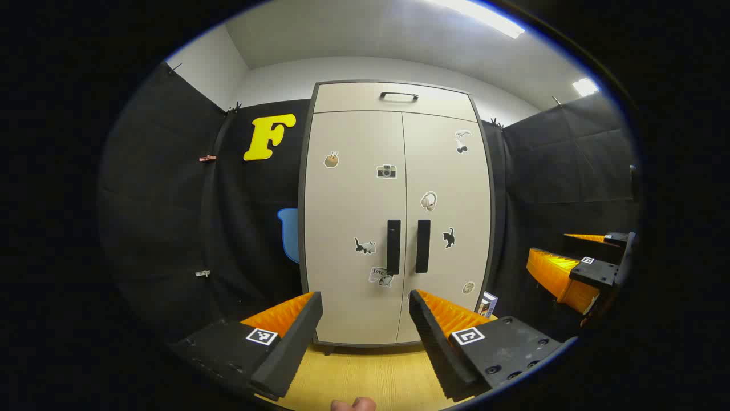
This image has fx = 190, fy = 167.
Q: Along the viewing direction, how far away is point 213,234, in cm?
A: 74.1 centimetres
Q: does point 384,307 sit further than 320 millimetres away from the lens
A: Yes
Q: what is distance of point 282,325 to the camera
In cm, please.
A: 8.3 centimetres
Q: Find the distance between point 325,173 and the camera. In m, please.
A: 0.451 metres
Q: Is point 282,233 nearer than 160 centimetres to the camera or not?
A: Yes
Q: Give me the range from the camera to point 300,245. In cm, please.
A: 44.3 centimetres
